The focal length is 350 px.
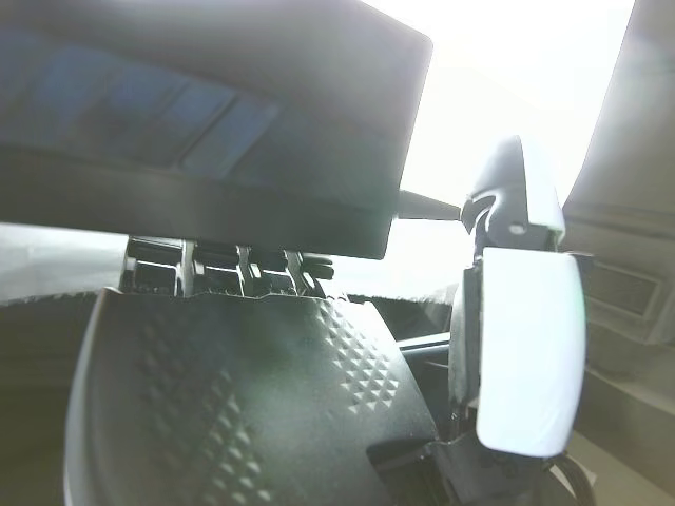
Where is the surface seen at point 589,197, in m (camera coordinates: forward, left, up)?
(1.741, -1.211, 0.408)

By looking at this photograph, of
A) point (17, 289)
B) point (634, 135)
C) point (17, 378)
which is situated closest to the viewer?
point (17, 289)

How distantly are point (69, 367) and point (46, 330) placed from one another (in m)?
0.063

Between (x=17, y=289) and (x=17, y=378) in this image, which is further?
(x=17, y=378)

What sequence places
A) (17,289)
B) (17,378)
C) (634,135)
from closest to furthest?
(17,289)
(17,378)
(634,135)

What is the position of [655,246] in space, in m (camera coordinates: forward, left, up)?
(1.624, -1.460, 0.154)

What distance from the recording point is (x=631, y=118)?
163.9 cm

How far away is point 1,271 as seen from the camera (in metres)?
0.309

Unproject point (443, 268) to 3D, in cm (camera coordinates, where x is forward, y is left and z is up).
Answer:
(56.1, -15.1, 1.6)

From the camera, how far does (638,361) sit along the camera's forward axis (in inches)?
77.70

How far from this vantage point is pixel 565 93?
0.520m

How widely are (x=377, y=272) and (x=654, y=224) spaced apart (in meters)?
1.802

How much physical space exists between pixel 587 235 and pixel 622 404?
1.201 m

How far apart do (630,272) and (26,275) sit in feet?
7.235

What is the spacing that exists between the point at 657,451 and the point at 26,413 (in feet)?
9.133

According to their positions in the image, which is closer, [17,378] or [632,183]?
[17,378]

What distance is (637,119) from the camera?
162.9cm

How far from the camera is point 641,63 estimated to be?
1.618 metres

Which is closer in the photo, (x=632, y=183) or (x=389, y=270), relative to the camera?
(x=389, y=270)

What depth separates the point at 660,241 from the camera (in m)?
1.610

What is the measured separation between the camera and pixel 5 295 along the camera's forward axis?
0.318 m

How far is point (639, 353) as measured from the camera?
1949mm

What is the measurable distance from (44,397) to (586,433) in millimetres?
3224
